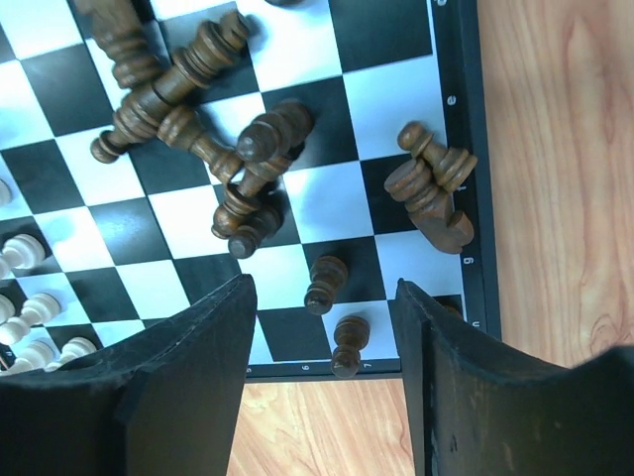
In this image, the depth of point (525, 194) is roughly 0.169 m.
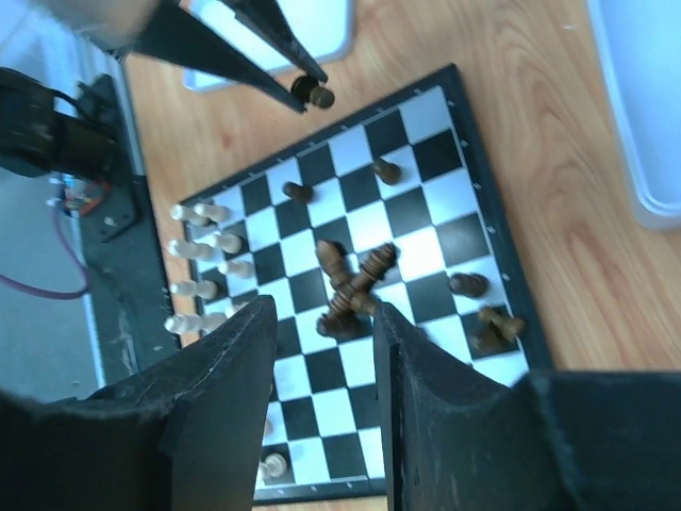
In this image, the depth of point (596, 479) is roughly 0.029 m.
